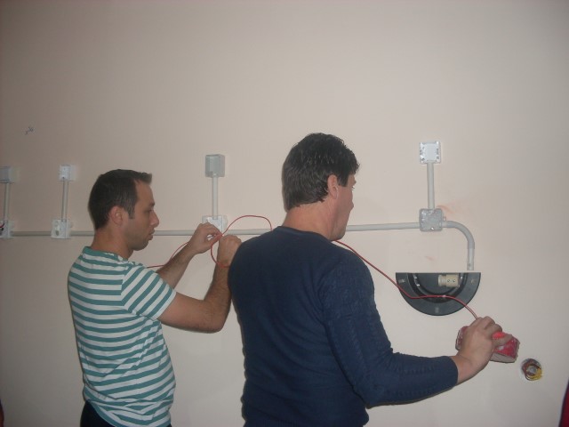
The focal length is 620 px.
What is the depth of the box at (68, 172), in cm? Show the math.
Edges: (58, 172), (76, 172)
True size ≈ 8.0 cm
Size in pixels = 76 − 58 = 18 px
Depth = focal length × true size / size in pixels = 620 × 8.0 / 18 = 275.6 cm
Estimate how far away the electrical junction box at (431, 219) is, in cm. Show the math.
Edges: (419, 219), (444, 219)
True size ≈ 9.2 cm
Size in pixels = 444 − 419 = 25 px
Depth = focal length × true size / size in pixels = 620 × 9.2 / 25 = 228.2 cm
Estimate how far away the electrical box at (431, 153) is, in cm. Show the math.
Edges: (430, 141), (430, 163)
True size ≈ 7.8 cm
Size in pixels = 163 − 141 = 22 px
Depth = focal length × true size / size in pixels = 620 × 7.8 / 22 = 219.8 cm
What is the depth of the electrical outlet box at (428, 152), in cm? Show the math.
Edges: (430, 141), (430, 163)
True size ≈ 7.8 cm
Size in pixels = 163 − 141 = 22 px
Depth = focal length × true size / size in pixels = 620 × 7.8 / 22 = 219.8 cm
